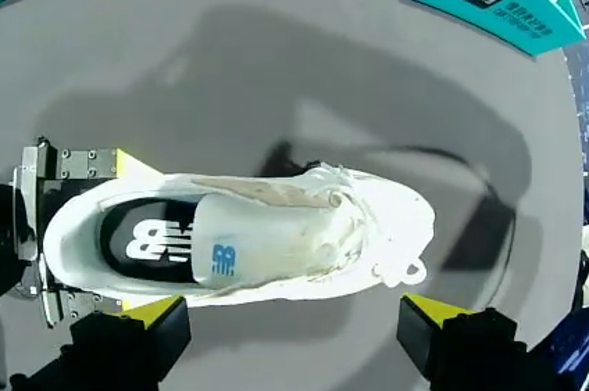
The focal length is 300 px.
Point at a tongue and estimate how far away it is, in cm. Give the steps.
Position in the image: (245, 247)
Endpoints: (191, 239), (337, 251)
Size in the image = sqrt((337 - 191)^2 + (251 - 239)^2) = 146 px
True size ≈ 8.7 cm
Depth = focal length * true size / size in the image = 300 * 8.7 / 146 = 17.9 cm
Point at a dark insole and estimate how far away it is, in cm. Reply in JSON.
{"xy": [136, 239], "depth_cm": 18.4}
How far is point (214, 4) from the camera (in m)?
0.235
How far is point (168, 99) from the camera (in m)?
0.228
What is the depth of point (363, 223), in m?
0.189
